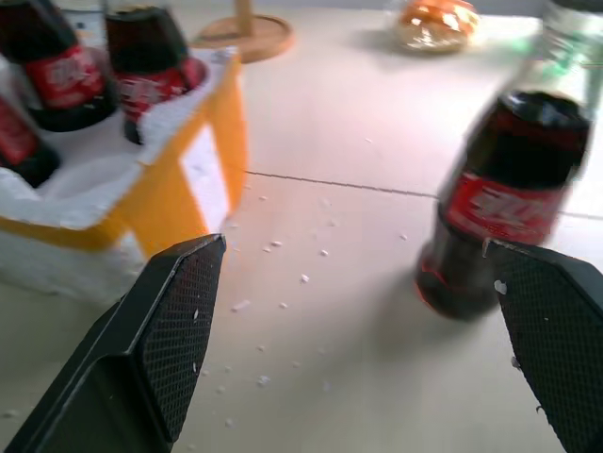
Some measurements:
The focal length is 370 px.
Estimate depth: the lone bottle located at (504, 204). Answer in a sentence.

The camera is separated from the lone bottle located at (504, 204) by 16.7 centimetres.

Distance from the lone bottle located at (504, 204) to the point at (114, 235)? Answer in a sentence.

The distance of the point at (114, 235) from the lone bottle located at (504, 204) is about 17.3 centimetres.

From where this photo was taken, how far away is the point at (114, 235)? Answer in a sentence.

The point at (114, 235) sits 15.9 centimetres from the camera.

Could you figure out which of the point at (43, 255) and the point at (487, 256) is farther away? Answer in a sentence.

Between the point at (43, 255) and the point at (487, 256), the greater distance from the camera belongs to the point at (43, 255).

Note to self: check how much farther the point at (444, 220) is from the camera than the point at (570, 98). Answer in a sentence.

From the viewpoint, the point at (444, 220) is farther than the point at (570, 98) by approximately 5.2 centimetres.

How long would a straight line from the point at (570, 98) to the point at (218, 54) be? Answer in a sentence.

In the real scene, the point at (570, 98) and the point at (218, 54) are separated by 20.2 centimetres, point to point.

